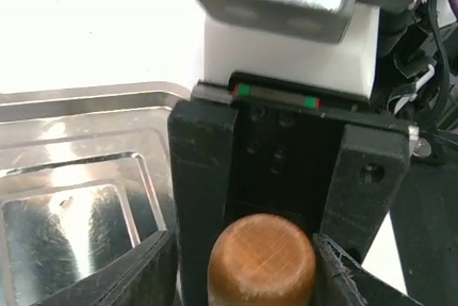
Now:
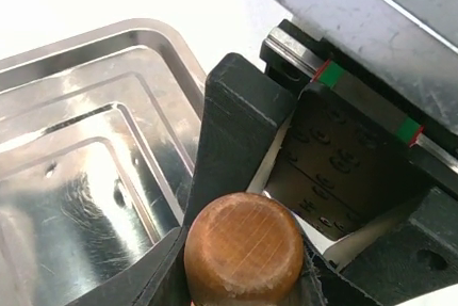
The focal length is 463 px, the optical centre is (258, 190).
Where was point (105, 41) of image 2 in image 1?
[134, 95]
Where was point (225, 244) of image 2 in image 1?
moved
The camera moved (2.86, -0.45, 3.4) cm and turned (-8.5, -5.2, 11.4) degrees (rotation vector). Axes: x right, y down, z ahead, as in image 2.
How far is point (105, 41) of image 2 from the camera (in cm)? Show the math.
Same point in image 1: (134, 95)
Lens distortion: small
Without the rotation = (134, 95) rotated by (8.5, 5.2, -11.4) degrees = (151, 47)
Parallax in x = 151 - 105 = 46 px
Pixels from centre = 151 - 258 = -107 px
Depth = (focal length * move right - pixels from centre * move ahead) / parallax = (463 * 2.86 - (-107) * 3.4) / 46 = (1324.18 - (-363.8)) / 46 = 1687.98 / 46 = 36.7 cm
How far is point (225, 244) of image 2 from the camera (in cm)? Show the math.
Same point in image 1: it moved, so can't triangulate
Estimated depth ≈ 10.2 cm
